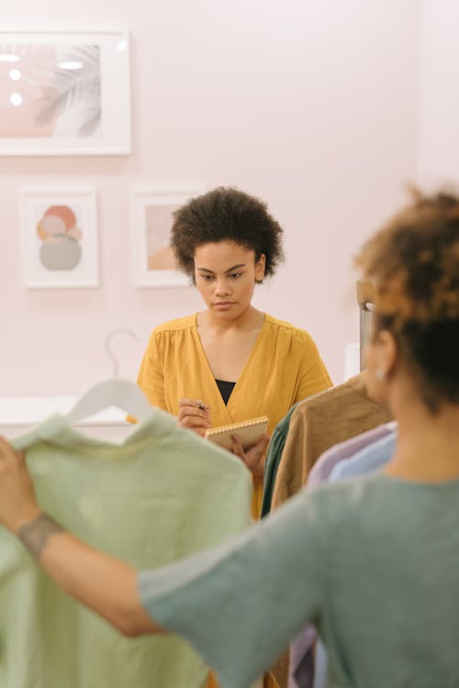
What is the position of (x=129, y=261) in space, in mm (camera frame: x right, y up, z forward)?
(-454, 374, 3449)

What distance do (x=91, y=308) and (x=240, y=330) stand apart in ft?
5.32

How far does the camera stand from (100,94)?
3.31 m

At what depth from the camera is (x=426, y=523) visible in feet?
2.72

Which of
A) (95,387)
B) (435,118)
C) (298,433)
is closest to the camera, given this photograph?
(95,387)

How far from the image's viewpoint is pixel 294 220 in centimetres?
348

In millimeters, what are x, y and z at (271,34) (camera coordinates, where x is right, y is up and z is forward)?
(185, 1369, 3346)

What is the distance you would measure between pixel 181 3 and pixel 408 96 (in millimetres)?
1100

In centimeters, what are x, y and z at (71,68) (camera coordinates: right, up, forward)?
(-69, 120, 329)

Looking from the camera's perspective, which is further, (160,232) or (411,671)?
(160,232)

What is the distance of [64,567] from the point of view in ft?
3.02

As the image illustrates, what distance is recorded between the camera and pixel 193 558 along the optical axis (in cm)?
88

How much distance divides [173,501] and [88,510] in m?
0.12

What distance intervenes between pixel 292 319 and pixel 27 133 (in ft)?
4.75

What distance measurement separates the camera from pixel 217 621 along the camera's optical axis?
856mm

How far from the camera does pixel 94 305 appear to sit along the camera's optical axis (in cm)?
346

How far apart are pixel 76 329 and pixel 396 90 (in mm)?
1819

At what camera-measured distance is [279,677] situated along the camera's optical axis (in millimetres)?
1521

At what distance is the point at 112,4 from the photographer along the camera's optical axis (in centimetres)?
329

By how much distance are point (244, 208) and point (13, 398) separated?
6.29ft

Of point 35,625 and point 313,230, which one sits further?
point 313,230

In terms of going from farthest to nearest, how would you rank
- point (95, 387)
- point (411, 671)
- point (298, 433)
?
point (298, 433) > point (95, 387) > point (411, 671)

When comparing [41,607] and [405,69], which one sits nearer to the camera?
[41,607]
